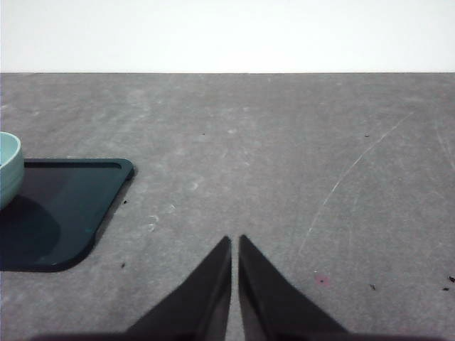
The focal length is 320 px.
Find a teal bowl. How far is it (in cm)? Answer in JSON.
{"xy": [11, 158], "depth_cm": 28.7}
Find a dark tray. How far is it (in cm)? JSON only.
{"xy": [50, 224], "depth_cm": 29.9}
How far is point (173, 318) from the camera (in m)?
0.071
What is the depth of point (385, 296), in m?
0.231
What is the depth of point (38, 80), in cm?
66.7
